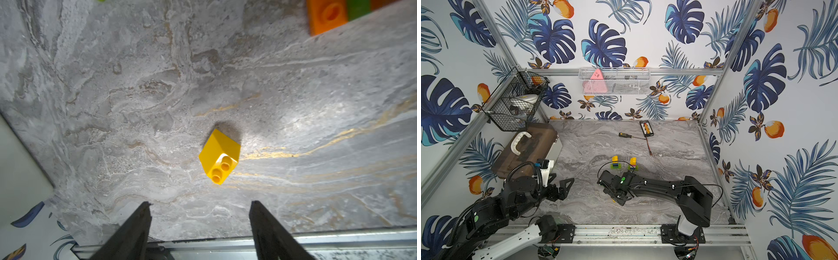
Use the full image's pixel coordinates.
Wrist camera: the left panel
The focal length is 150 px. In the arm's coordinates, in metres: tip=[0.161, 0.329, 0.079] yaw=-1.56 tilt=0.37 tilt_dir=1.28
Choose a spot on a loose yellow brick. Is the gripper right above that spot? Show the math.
Loose yellow brick: pixel (220, 156)
Going straight down, the gripper lands at: (218, 171)
Offset right in the image ≈ 0.001 m
Offset up in the image ≈ 0.015 m
Image right, in the arm's axes = (cos(yaw), sin(yaw)) = (cos(-1.56), sin(-1.56)) = (0.011, -1.000)
Image up, in the arm's axes = (-sin(yaw), cos(yaw)) = (1.000, 0.011)
Move = offset right × image right + offset up × image up = 0.001 × (0.011, -1.000) + 0.015 × (1.000, 0.011) = (0.015, -0.001) m
New position = tip + move = (0.161, 0.329) + (0.015, -0.001) = (0.176, 0.328) m
Length of the move = √(0.015² + (-0.001)²) = 0.015 m
Lined up (within 0.02 m)? 0.015 < 0.02, so yes
